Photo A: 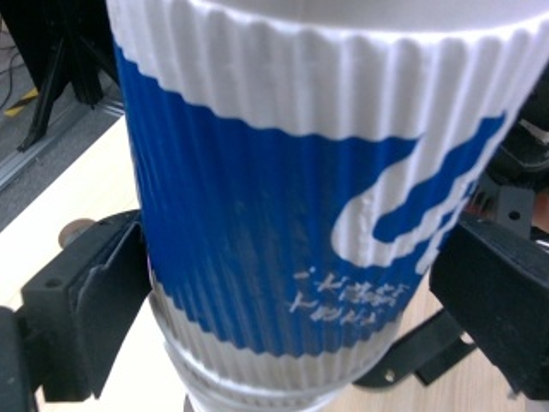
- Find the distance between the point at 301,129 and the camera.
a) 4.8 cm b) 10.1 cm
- a)
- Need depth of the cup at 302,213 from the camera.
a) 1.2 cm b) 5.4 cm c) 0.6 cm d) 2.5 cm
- b)
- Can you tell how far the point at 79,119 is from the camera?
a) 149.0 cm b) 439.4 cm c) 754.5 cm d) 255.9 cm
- a)
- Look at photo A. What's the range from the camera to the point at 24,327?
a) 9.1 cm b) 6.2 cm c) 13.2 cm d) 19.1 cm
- b)
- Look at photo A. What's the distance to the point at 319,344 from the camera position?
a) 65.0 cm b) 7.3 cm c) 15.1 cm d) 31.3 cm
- b)
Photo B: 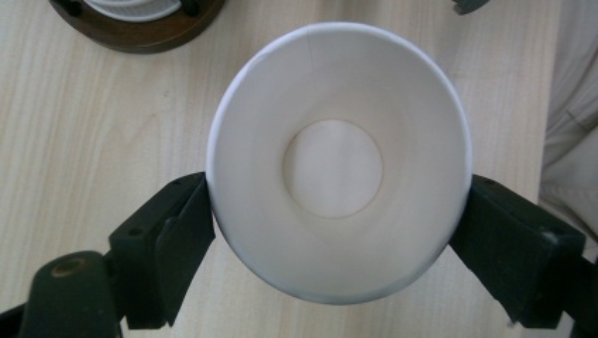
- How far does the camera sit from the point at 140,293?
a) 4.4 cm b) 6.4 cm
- b)
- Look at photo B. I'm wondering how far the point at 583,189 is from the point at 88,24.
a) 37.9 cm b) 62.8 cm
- a)
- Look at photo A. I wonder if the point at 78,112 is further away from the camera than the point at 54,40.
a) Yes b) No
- a)
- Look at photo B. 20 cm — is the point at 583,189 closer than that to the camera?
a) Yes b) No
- b)
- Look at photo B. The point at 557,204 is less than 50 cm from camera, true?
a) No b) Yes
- b)
